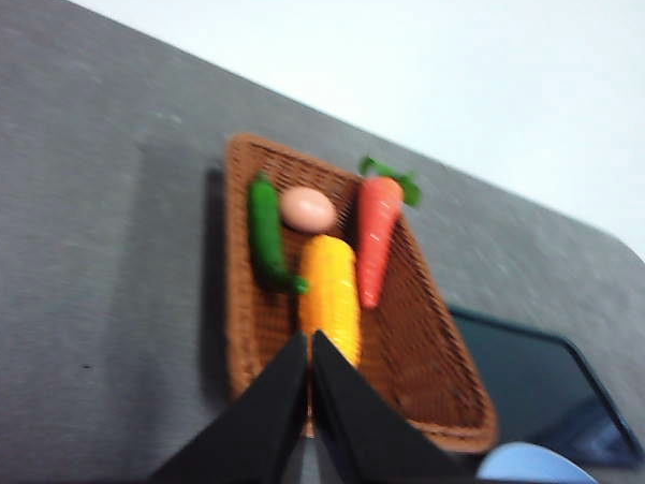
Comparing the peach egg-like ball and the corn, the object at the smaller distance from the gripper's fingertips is the corn.
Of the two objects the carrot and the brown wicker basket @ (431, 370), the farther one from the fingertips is the carrot.
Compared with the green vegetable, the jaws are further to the right in the image.
